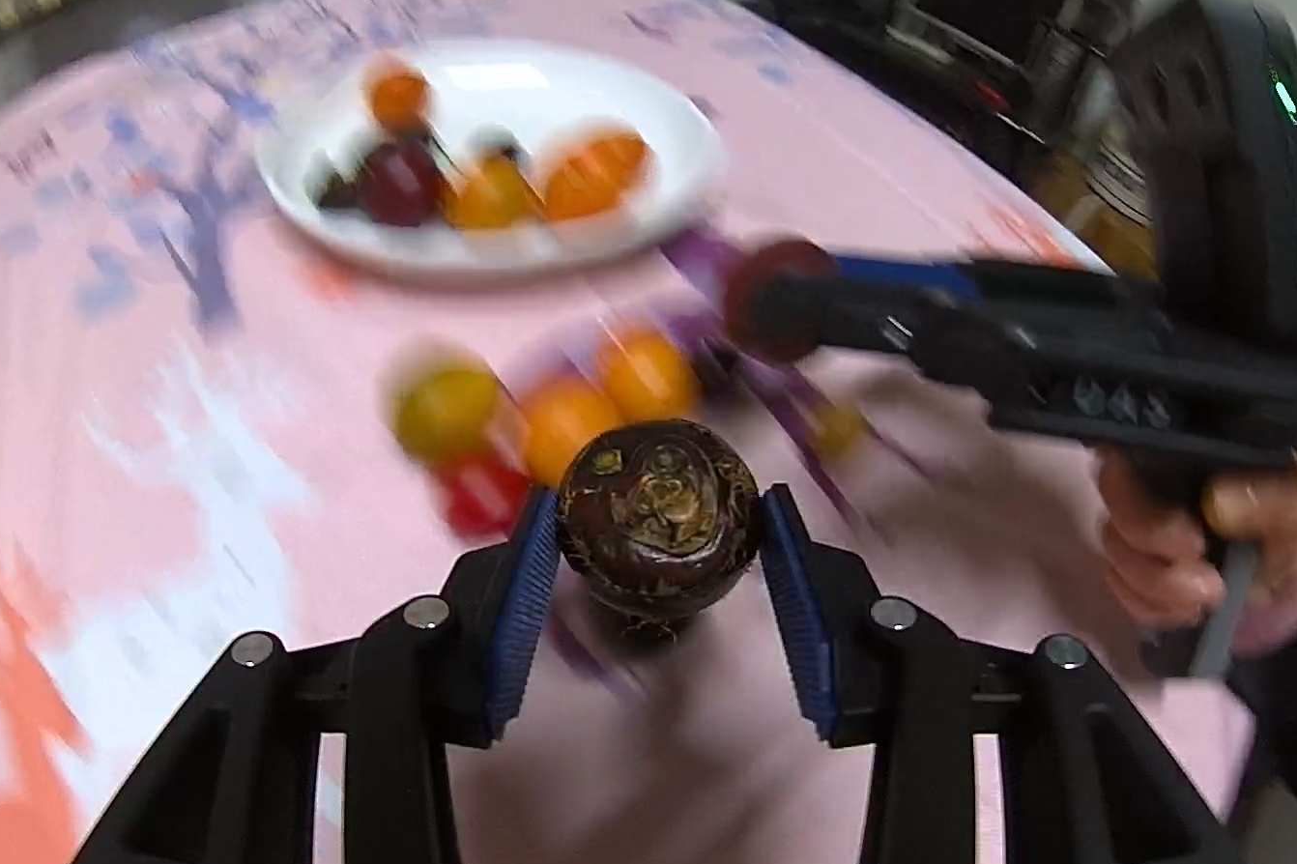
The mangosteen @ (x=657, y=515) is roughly 4.1 cm across.
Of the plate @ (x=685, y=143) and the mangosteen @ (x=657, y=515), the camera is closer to the mangosteen.
